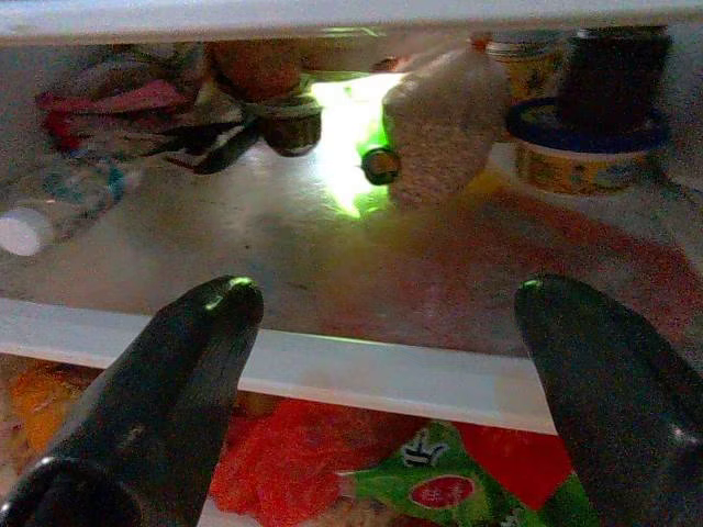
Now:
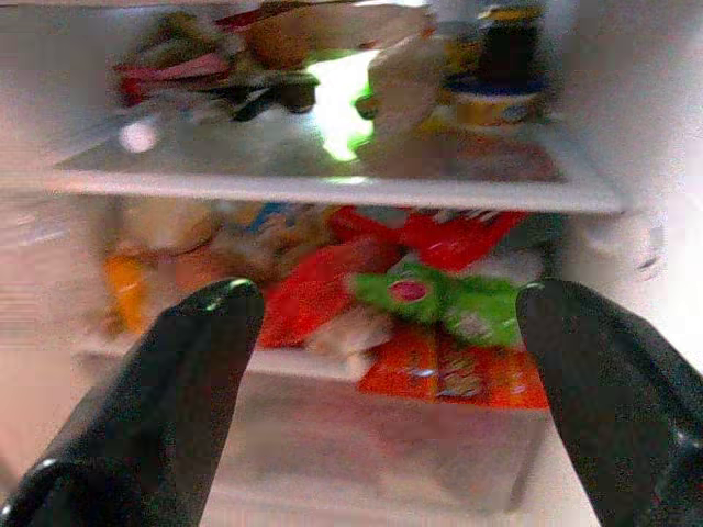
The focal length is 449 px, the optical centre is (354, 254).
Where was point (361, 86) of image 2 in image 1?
[376, 127]
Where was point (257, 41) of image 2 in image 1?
[225, 63]
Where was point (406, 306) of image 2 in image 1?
[438, 513]
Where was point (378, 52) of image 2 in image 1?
[402, 76]
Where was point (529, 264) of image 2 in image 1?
hidden
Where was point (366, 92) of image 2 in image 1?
[380, 142]
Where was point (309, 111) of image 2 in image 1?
[308, 152]
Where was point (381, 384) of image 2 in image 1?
out of view
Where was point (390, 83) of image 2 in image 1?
[417, 130]
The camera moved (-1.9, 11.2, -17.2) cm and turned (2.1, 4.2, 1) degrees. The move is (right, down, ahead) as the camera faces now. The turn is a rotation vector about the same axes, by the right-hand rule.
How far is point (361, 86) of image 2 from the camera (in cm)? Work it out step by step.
Same point in image 1: (376, 127)
Lens distortion: small
Without the rotation = (376, 127) rotated by (-2.1, -4.2, -1) degrees = (341, 145)
Shift in y = 145 - 86 = 59 px
Pixels from centre = 145 - 254 = -109 px
Depth = (focal length * move down - pixels from centre * move ahead) / shift = (449 * 11.2 - (-109) * (-17.2)) / 59 = (5028.8 - 1874.8) / 59 = 3154 / 59 = 53.5 cm
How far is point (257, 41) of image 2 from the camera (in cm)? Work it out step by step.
Same point in image 1: (225, 63)
Lens distortion: small
Without the rotation = (225, 63) rotated by (-2.1, -4.2, -1) degrees = (188, 80)
Shift in x = 188 - 257 = -69 px
Pixels from centre = 188 - 354 = -166 px
Depth = (focal length * move right - pixels from centre * move ahead) / shift = (449 * (-1.9) - (-166) * (-17.2)) / (-69) = (-853.1 - 2855.2) / (-69) = -3708.3 / (-69) = 53.7 cm
